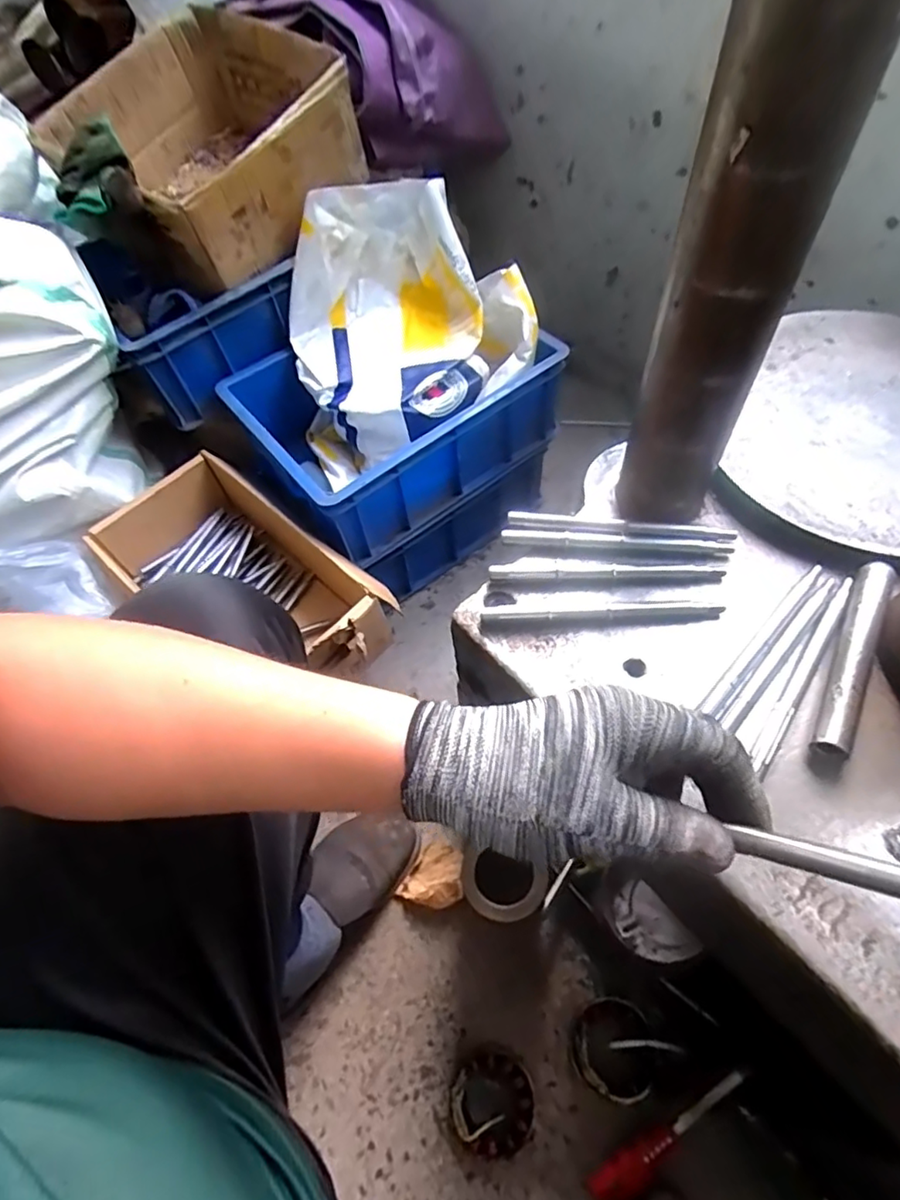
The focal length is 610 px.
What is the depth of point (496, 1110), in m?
0.598
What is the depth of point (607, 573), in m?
0.429
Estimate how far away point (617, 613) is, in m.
0.416
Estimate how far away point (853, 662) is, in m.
0.377
